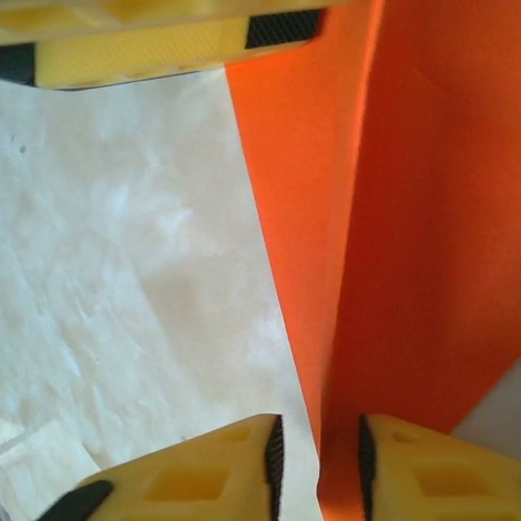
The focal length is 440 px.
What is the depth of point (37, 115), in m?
0.169
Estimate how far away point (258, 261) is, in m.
0.112
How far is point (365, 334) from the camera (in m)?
0.093
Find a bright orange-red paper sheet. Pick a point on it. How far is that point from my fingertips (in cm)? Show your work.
Where the fingertips would meet: pixel (322, 435), depth ≈ 9.3 cm
Bright orange-red paper sheet: pixel (431, 237), depth ≈ 8.4 cm
Forward = object depth - fingertip depth = 8.4 - 9.3 = -0.9 cm
Right of the fingertips ≈ 2.1 cm
Down from the fingertips ≈ -4.2 cm
Straight-line distance = √(forward² + right² + down²) = √((-0.9)² + 2.1² + (-4.2)²) = 4.8 cm
